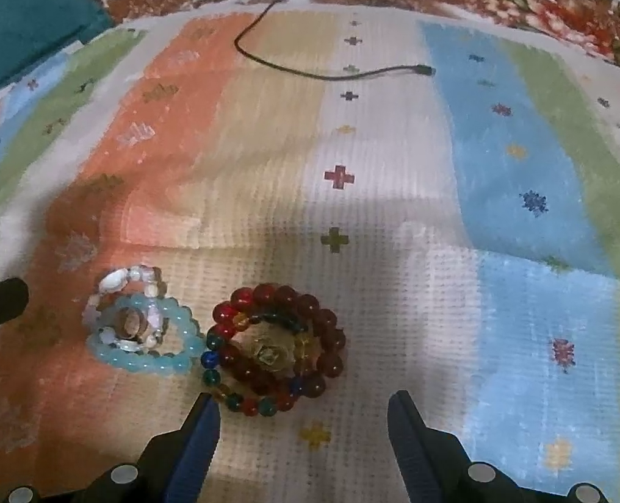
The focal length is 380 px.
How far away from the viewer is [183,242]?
0.775ft

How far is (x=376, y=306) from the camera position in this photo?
202 mm

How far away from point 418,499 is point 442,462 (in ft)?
0.041

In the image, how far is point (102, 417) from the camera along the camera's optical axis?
0.173 metres

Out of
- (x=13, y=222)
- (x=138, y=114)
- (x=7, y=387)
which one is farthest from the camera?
(x=138, y=114)

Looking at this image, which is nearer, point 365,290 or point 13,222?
point 365,290

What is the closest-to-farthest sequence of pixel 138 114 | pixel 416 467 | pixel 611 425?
pixel 416 467 < pixel 611 425 < pixel 138 114

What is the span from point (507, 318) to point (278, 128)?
8.64 inches

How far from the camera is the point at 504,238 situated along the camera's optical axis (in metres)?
0.220

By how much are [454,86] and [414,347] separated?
0.888 ft

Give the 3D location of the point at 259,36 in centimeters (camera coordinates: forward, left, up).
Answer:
(39.8, 6.0, 26.2)

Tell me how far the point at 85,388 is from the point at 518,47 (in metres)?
0.594

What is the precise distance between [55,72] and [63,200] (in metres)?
0.337

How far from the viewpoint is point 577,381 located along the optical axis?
167 mm

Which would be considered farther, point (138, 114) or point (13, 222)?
point (138, 114)

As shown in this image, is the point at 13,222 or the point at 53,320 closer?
the point at 53,320

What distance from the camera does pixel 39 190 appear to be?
0.910 ft

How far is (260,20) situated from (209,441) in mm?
498

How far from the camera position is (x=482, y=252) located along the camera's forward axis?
205 millimetres

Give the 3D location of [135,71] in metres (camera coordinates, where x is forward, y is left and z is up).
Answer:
(0.382, 0.206, 0.226)

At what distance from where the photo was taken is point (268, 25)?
418 millimetres

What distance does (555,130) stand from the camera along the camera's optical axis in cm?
29.5

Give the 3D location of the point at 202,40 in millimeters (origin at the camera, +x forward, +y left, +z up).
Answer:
(406, 131, 271)
